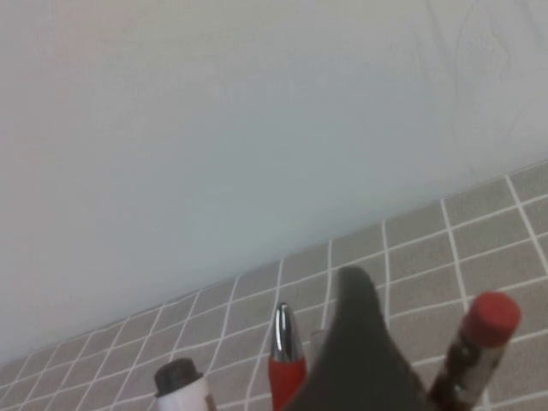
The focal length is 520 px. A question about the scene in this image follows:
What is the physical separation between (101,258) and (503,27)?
16.19 inches

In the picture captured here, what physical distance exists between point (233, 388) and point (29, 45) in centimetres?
31.2

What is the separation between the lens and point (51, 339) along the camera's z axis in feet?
1.993

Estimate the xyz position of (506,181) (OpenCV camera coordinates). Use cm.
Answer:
(18.6, -2.3, 40.5)

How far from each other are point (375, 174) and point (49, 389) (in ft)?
1.253

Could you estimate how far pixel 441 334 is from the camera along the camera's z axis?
1.023ft

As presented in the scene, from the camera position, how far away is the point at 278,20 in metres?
0.376

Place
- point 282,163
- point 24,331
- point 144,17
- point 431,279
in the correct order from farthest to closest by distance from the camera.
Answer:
point 24,331 > point 282,163 > point 144,17 > point 431,279

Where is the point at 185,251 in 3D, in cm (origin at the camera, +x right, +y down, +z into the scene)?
(-8.0, 3.9, 50.7)

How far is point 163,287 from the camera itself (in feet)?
1.760

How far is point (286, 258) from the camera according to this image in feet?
1.588

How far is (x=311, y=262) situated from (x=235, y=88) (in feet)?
0.537

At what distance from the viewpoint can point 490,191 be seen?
40.6 centimetres

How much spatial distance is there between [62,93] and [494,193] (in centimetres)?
35.9

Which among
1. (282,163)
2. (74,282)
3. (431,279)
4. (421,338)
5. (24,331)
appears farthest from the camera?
(24,331)

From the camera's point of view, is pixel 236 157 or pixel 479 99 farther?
pixel 236 157

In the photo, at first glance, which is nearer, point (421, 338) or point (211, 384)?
point (421, 338)

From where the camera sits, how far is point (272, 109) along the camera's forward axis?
41.4 centimetres

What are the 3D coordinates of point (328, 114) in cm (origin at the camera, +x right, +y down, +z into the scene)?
(4.8, -7.7, 40.9)

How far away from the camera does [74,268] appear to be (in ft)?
1.783

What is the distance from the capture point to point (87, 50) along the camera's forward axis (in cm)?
41.3

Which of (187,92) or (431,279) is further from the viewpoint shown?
(187,92)

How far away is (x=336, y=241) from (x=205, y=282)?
0.145 metres
